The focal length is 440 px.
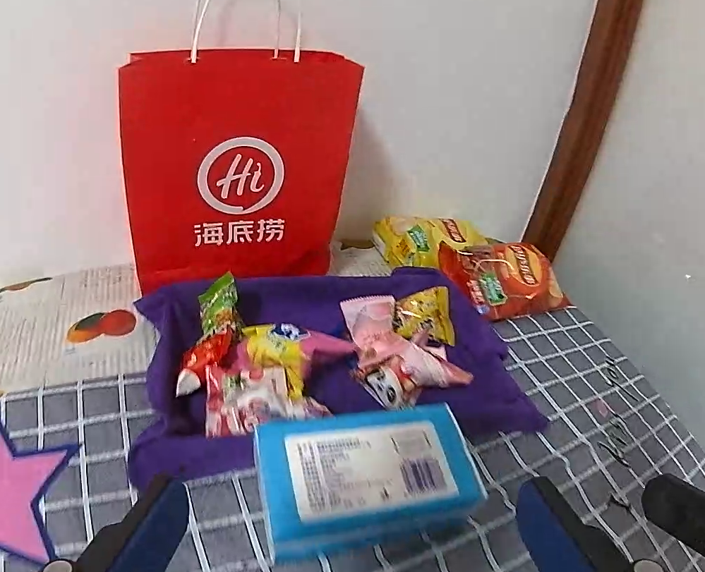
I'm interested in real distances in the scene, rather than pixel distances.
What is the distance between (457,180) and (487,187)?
0.069m

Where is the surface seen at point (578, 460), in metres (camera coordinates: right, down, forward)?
(0.232, 0.169, 0.372)

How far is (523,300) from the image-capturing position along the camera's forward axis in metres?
0.546

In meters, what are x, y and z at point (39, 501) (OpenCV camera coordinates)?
(-0.254, 0.160, 0.248)

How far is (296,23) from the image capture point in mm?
443

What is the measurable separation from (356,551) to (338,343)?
175 mm

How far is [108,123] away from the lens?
418 millimetres

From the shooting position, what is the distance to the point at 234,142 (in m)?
0.380

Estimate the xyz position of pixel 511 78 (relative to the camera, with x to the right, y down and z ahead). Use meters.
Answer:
(0.245, -0.337, 0.597)

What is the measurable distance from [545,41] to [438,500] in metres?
0.677

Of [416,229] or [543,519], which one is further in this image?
[416,229]

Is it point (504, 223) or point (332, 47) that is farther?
point (504, 223)

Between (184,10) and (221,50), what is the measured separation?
6.8cm

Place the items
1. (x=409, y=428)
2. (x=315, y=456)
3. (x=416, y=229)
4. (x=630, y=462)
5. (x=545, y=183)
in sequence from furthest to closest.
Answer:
1. (x=545, y=183)
2. (x=416, y=229)
3. (x=630, y=462)
4. (x=409, y=428)
5. (x=315, y=456)

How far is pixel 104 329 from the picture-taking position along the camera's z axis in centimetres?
42.0

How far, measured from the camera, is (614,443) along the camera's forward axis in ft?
1.306

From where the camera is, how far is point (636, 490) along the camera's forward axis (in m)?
0.346

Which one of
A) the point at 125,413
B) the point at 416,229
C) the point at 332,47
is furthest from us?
the point at 416,229

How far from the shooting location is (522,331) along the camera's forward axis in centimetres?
53.6

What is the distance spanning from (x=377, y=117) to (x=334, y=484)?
1.545ft

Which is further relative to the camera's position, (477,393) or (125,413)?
(477,393)

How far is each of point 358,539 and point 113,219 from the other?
0.461 m

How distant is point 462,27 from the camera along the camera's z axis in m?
0.517
